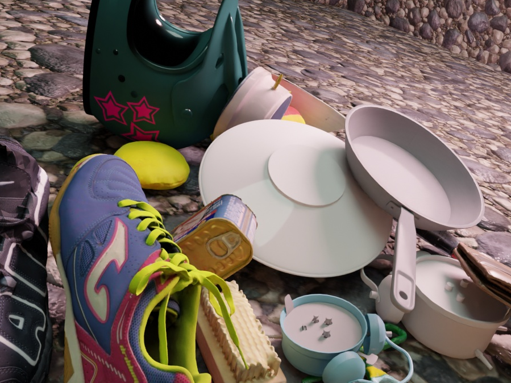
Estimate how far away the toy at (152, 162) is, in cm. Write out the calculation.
Edges: (114, 154), (182, 155)
Real size: about 8.7 cm
Size in the image = sqrt((182 - 114)^2 + (155 - 154)^2) = 68 px
Focal length: about 520 px
Distance from the camera = focal length * real size / size in the image = 520 * 8.7 / 68 = 66.5 cm
